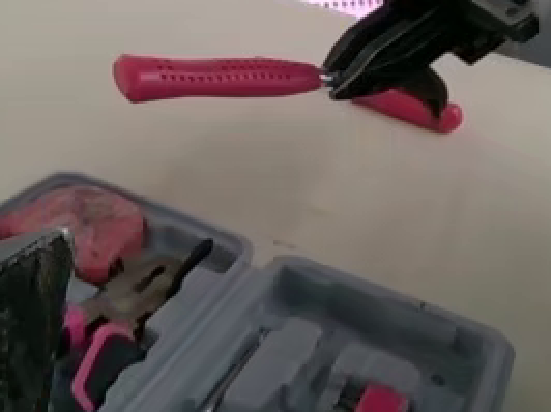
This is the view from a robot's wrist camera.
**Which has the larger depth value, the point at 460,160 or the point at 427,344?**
the point at 460,160

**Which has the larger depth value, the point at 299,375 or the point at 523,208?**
the point at 523,208

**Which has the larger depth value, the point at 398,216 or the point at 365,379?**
the point at 398,216

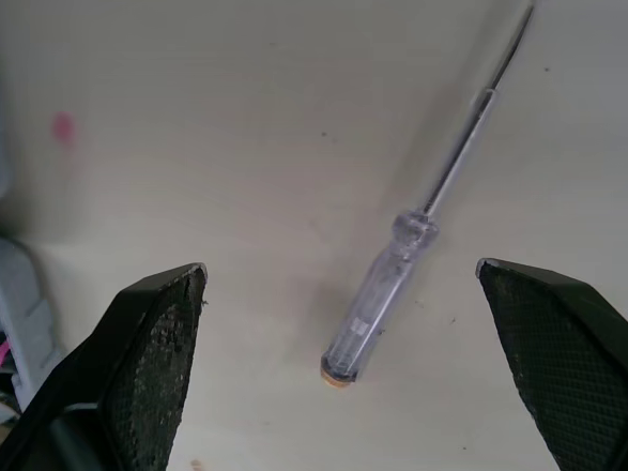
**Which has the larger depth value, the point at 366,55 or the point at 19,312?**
the point at 19,312

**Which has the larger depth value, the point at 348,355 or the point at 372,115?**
the point at 348,355

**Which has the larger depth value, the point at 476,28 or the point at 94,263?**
the point at 94,263

